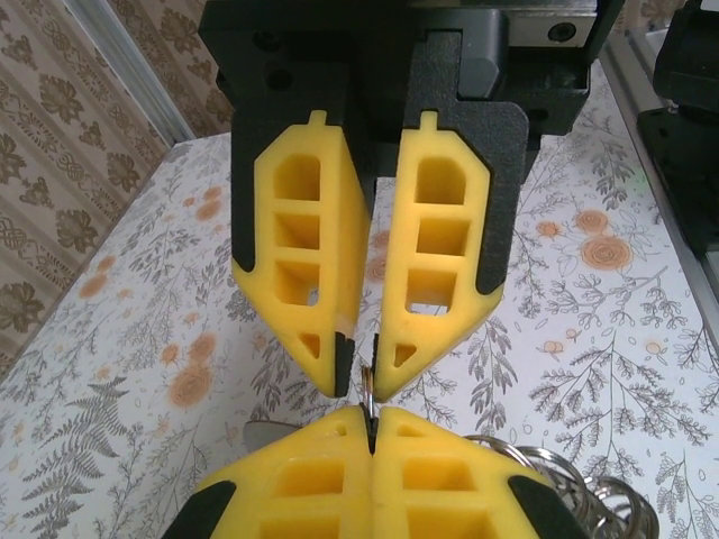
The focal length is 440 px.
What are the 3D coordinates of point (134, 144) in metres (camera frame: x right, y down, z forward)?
(-0.406, -0.223, 0.769)

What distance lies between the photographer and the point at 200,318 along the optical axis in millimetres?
478

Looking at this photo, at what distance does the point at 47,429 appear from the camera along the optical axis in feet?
1.44

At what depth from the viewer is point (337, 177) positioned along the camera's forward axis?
0.10 m

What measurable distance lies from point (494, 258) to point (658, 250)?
352mm

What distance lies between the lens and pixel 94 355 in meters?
0.49

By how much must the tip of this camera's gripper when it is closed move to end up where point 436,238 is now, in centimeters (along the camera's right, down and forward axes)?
(1.5, -4.1, 0.5)

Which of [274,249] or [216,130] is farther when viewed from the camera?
[216,130]

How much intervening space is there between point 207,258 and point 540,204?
0.39 meters

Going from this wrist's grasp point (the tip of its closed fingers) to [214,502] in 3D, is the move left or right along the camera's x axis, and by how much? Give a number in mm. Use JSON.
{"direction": "left", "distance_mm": 22}

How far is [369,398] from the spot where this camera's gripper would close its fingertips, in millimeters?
7

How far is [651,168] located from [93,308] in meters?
0.65

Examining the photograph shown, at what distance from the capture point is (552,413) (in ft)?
1.01

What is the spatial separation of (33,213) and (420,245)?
2.245ft

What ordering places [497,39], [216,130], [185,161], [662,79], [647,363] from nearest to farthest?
1. [497,39]
2. [647,363]
3. [662,79]
4. [185,161]
5. [216,130]

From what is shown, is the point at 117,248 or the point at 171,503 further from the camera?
the point at 117,248

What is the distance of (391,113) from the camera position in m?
0.12

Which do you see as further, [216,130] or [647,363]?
[216,130]

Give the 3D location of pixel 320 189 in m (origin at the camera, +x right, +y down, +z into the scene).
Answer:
(-0.009, -0.018, 0.097)

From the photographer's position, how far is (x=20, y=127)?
0.59 m

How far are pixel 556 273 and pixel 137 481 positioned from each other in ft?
1.32

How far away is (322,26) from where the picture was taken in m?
0.10

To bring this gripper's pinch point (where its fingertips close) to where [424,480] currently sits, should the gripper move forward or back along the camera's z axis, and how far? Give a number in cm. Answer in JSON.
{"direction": "back", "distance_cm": 2.1}

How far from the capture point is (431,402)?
1.109 ft

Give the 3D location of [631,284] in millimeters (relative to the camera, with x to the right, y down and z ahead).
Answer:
(218, 12, 353)

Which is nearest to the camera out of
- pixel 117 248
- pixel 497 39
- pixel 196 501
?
pixel 196 501

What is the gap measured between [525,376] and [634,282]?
123mm
